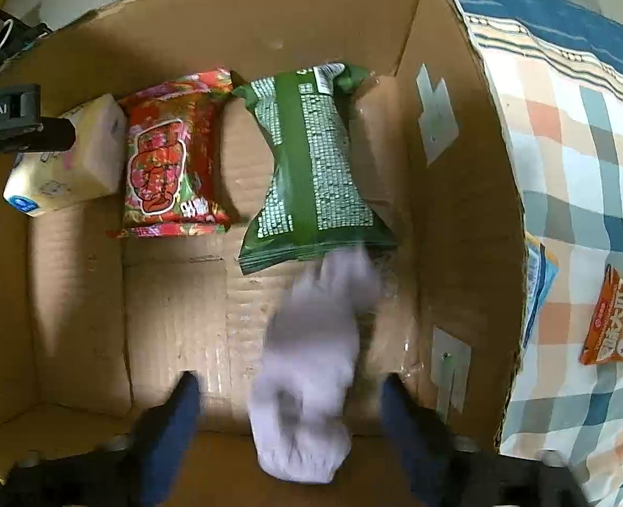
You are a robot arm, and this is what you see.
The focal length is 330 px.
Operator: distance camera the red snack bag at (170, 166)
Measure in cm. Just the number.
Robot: 17.7
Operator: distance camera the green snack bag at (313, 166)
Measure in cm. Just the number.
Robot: 14.5
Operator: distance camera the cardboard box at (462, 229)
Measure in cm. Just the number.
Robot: 12.6
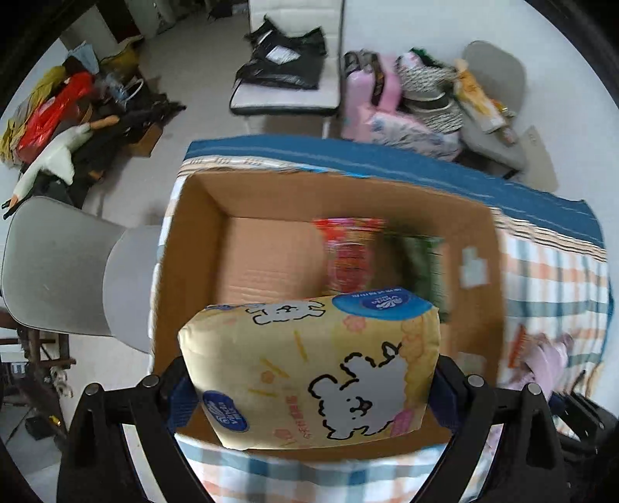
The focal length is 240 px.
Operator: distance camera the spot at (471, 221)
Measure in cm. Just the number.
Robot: 24.3
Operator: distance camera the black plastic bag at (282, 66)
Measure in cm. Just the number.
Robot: 69.4
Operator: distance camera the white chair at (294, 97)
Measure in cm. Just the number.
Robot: 73.1
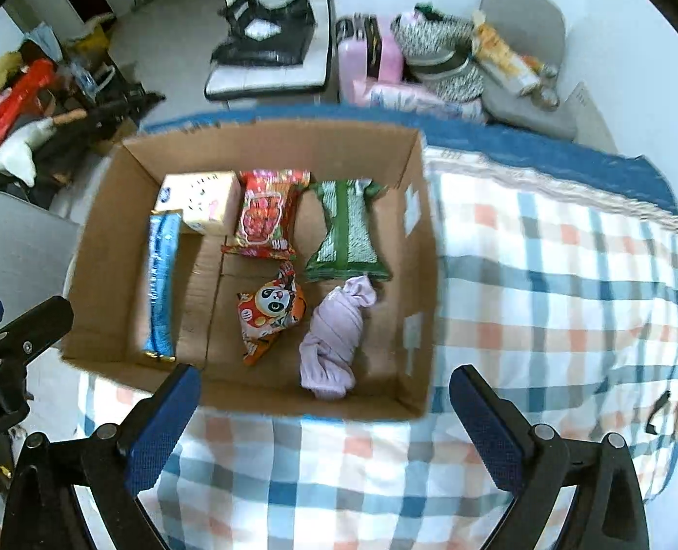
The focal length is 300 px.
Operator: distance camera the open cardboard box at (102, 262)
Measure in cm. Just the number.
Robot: 25.7
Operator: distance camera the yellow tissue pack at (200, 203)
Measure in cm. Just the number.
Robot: 29.2
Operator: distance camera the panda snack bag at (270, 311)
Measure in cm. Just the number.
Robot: 26.7
